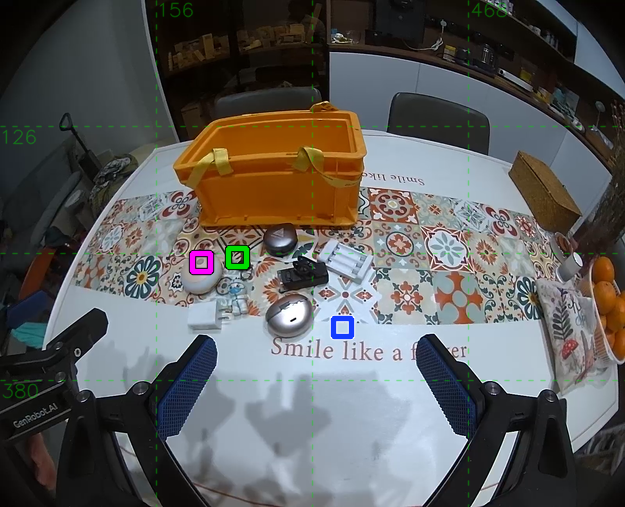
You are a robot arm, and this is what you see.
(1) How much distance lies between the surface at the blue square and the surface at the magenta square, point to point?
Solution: Straight line: 22.9 centimeters.
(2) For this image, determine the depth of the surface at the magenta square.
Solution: Somewhere near 33.9 centimeters.
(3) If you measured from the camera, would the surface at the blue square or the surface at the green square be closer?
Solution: The surface at the blue square sits closer.
